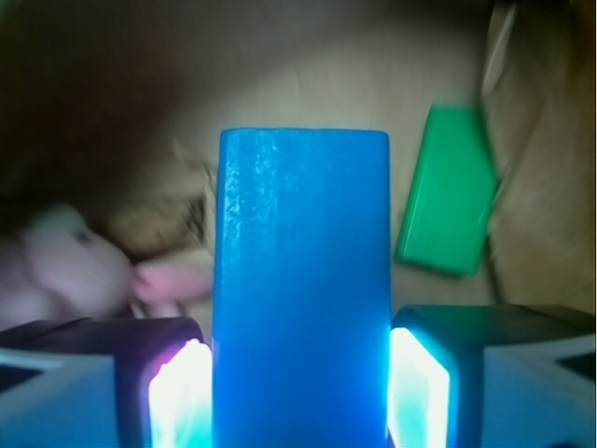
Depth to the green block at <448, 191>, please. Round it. 11cm
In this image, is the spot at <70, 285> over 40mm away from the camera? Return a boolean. true
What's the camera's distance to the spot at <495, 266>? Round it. 12cm
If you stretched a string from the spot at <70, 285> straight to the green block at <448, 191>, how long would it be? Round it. 13cm
